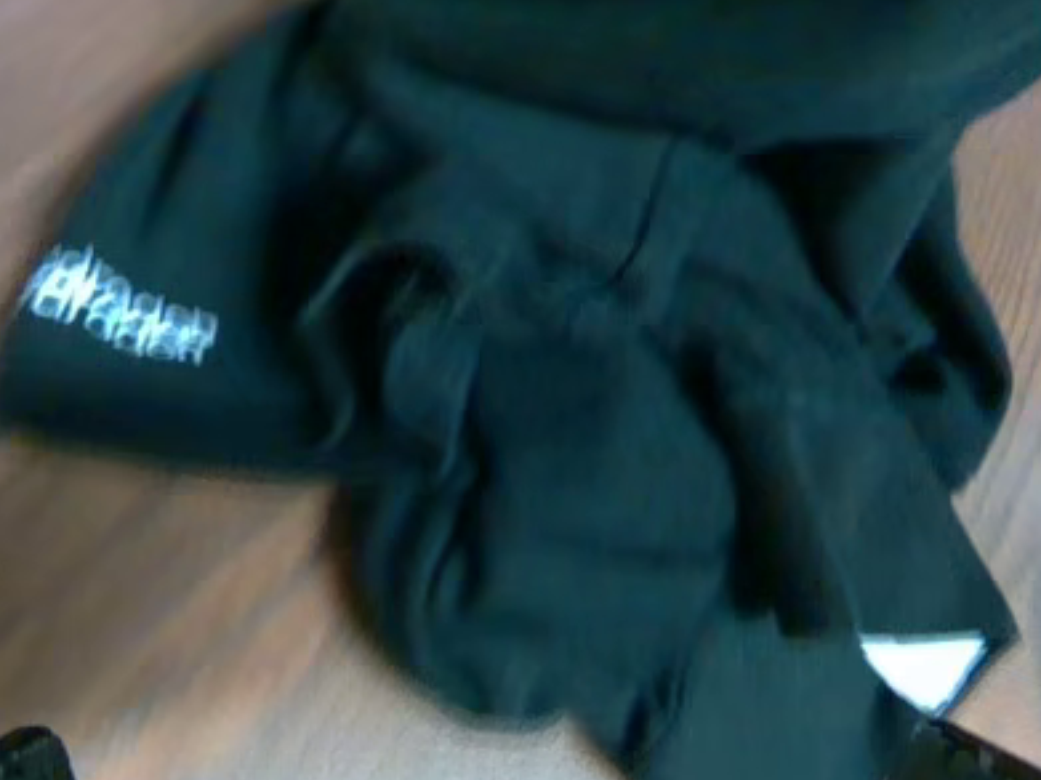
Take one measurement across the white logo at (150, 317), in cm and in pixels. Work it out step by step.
Physical span ≈ 3.9 cm
Edge pixels: (37, 271), (212, 342)
Span in pixels = sqrt((212 - 37)^2 + (342 - 271)^2) = 189 px
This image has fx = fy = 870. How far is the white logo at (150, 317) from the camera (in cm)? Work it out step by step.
Depth = focal length * physical span / span in pixels = 870 * 3.9 / 189 = 18.0 cm
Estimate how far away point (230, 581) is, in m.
0.197
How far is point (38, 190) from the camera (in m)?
0.204
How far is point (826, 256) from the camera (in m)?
0.240
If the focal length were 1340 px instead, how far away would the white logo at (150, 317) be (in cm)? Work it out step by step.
Depth = focal length * physical span / span in pixels = 1340 * 3.9 / 189 = 27.7 cm
